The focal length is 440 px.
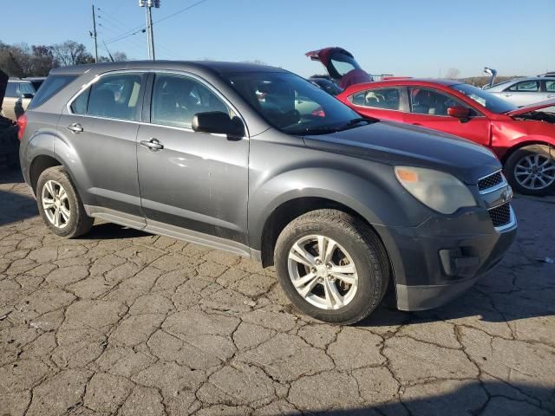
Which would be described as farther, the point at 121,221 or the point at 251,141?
the point at 121,221

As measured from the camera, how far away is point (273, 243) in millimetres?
3289

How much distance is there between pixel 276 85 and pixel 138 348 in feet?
7.80

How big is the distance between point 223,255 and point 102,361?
5.63 feet

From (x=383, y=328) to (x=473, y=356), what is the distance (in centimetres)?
57

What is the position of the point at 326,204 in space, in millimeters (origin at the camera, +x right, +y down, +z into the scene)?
(339, -21, 3021)

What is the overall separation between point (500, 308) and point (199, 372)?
2200 mm

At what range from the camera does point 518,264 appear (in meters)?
3.92

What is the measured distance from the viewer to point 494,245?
2783mm

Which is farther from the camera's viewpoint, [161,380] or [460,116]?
[460,116]

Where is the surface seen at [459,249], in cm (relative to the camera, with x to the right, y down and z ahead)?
(110, 25, 266)

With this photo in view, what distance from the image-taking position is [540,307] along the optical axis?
10.5 feet

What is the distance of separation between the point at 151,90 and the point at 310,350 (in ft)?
8.24

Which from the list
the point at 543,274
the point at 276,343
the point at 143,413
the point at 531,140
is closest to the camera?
the point at 143,413

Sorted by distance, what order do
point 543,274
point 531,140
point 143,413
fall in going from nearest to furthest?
point 143,413
point 543,274
point 531,140

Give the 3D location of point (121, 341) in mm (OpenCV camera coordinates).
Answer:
(-1000, 861, 2807)

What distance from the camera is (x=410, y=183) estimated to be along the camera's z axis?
268cm

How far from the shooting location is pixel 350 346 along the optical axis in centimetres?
277

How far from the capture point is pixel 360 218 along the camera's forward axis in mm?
2850

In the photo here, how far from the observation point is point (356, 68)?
9.83m

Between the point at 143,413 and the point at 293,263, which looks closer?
the point at 143,413

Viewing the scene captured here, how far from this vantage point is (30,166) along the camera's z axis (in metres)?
4.58

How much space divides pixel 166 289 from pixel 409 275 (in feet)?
6.25
